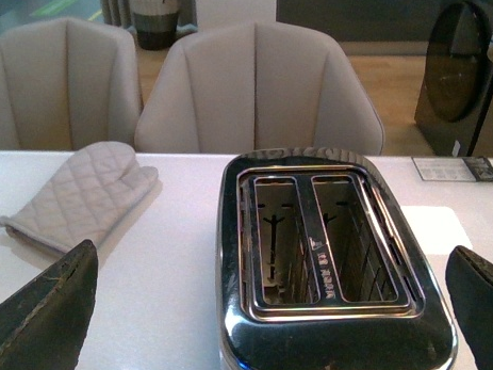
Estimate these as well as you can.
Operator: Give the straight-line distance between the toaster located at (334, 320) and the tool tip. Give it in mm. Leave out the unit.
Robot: 191
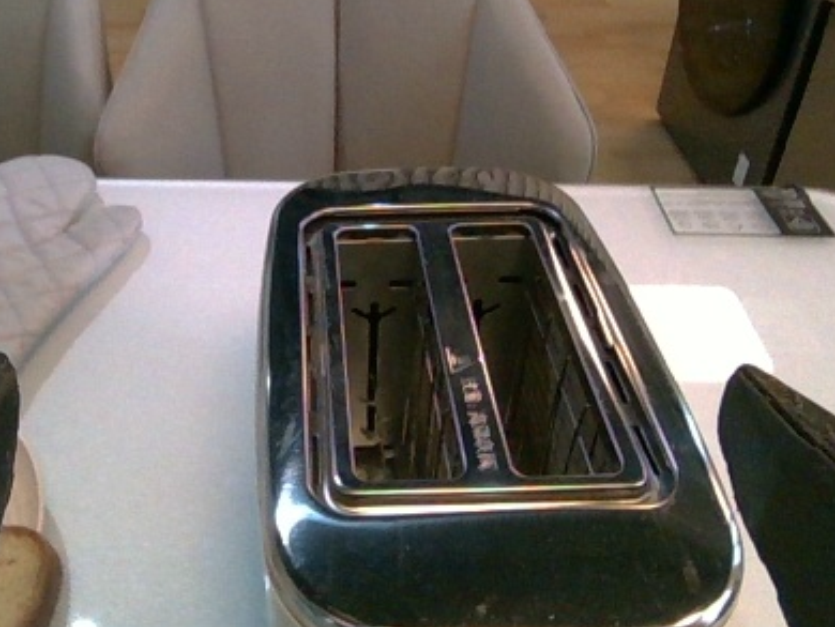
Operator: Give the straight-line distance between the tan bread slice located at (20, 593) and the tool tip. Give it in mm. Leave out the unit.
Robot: 356
